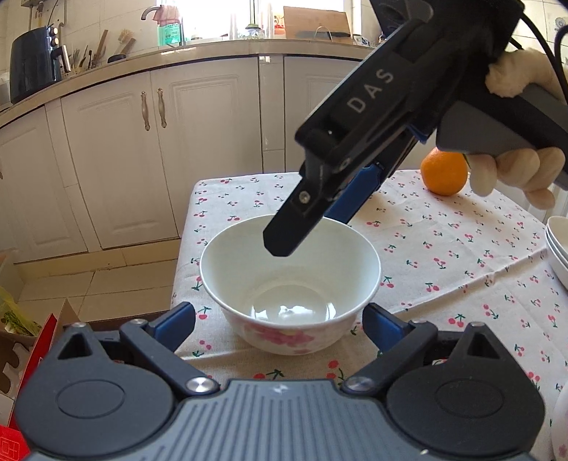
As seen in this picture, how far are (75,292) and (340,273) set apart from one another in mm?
1240

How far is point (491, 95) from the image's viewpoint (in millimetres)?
82

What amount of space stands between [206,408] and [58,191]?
1.204m

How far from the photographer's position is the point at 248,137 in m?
0.931

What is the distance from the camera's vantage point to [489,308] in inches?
7.13

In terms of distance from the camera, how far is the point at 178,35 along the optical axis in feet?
3.181

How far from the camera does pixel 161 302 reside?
93.5cm

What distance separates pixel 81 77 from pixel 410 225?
1.032 metres

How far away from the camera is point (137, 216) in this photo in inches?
38.53

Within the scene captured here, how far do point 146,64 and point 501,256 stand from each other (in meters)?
0.993

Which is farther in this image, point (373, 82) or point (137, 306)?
point (137, 306)

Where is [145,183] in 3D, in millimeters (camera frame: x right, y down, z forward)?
(-519, -180, 921)

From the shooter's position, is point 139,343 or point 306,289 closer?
point 139,343

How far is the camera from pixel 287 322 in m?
0.180

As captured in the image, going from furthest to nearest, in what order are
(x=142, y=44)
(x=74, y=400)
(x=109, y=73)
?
1. (x=142, y=44)
2. (x=109, y=73)
3. (x=74, y=400)

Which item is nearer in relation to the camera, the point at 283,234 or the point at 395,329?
the point at 395,329

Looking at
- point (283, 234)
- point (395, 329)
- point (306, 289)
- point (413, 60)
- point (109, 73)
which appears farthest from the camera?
point (109, 73)

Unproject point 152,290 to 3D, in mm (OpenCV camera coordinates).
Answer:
(-525, 237, 975)

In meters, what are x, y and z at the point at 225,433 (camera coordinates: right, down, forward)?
(-0.011, 0.038, 0.040)

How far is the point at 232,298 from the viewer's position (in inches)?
6.81

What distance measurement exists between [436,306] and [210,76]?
2.980 ft

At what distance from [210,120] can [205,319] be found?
841 millimetres

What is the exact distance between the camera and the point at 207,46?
69.2 centimetres
